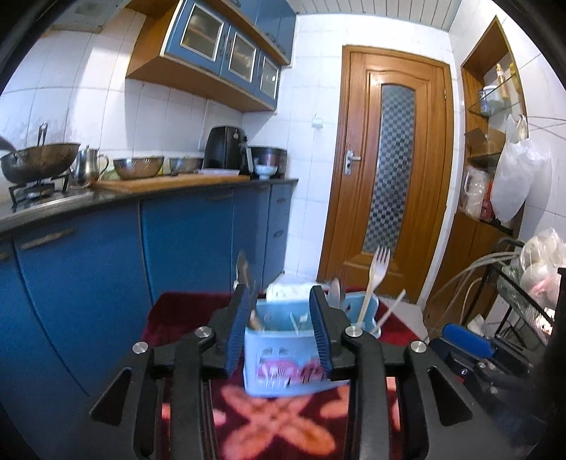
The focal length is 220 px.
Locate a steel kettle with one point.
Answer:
(87, 170)

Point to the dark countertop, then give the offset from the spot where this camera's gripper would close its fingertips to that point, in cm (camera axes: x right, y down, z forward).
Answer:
(121, 196), offset (-39.3, -13.0, 28.7)

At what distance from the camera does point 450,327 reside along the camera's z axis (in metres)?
0.14

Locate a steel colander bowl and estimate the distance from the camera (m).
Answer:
(139, 167), 0.588 m

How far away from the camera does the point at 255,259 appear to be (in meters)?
1.29

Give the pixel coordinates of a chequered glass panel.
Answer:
(394, 173)

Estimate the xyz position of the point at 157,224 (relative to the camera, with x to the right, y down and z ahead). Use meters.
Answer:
(-0.372, -0.033, 0.573)

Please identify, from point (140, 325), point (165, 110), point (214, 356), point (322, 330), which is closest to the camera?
point (214, 356)

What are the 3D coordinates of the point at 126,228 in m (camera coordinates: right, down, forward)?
(-0.413, -0.019, 0.468)

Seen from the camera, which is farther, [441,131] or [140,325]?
[441,131]

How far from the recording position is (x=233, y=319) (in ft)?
0.29

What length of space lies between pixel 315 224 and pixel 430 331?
45.62 inches

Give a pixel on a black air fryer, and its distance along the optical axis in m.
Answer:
[226, 149], 1.104 m

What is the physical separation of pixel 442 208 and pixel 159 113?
1903mm

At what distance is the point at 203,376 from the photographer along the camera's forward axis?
0.195ft

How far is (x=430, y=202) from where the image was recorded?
1.26 metres

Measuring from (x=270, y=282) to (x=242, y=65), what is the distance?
1510 mm

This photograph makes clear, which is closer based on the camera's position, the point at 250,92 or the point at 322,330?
the point at 322,330

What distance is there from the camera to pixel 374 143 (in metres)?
1.33

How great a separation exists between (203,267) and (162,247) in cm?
24.9

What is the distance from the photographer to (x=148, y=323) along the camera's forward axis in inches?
14.23

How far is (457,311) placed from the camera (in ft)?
2.76
